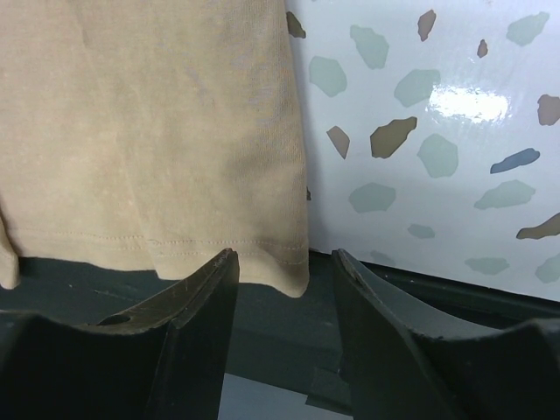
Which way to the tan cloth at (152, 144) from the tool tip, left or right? Left
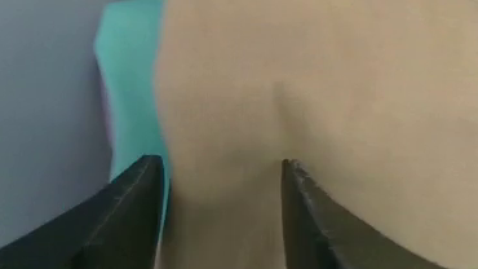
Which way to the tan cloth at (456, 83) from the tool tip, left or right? Right
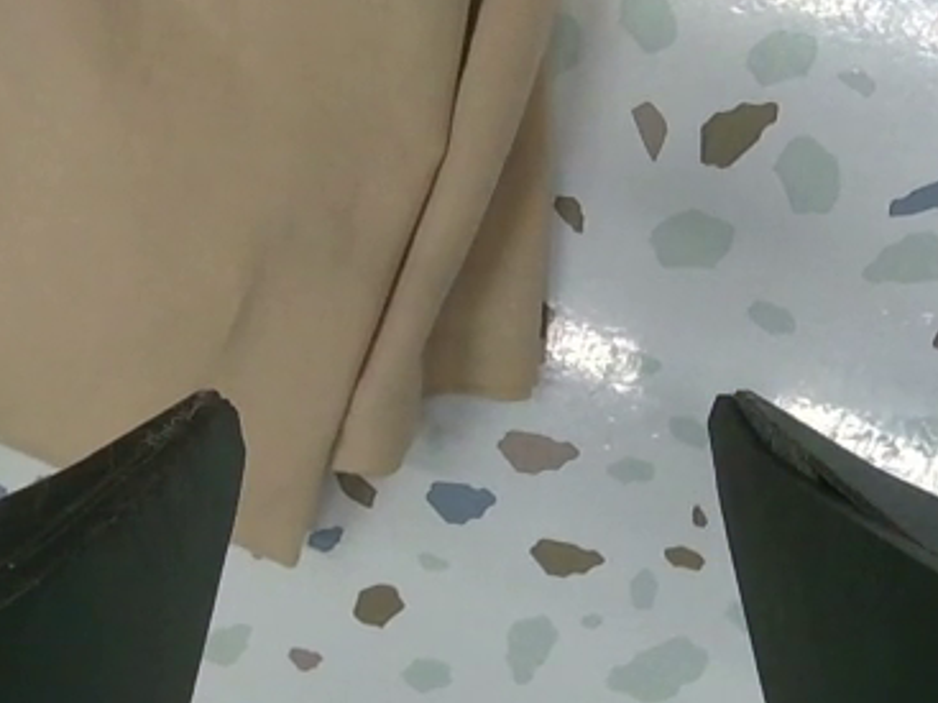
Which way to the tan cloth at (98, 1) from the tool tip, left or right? Left
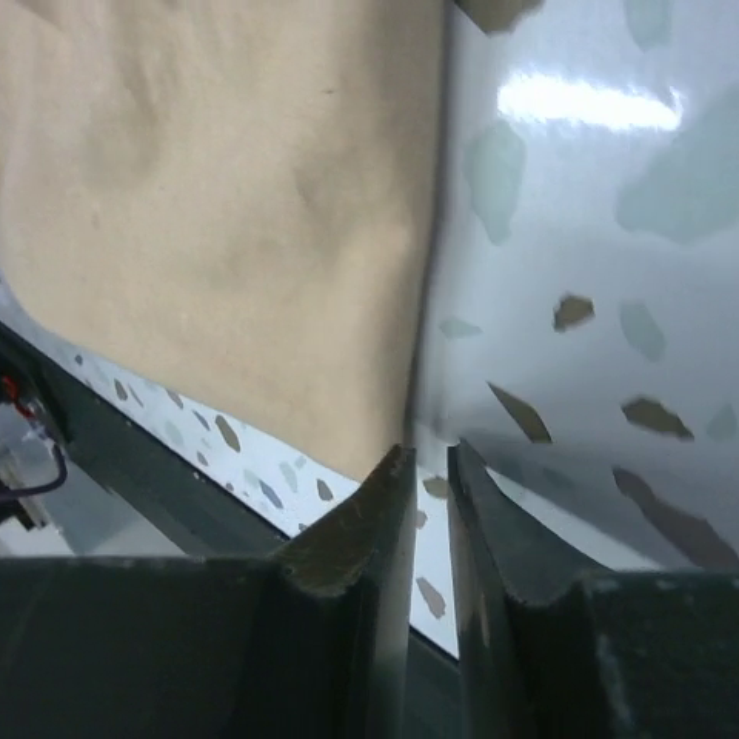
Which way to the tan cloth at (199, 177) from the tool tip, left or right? Left
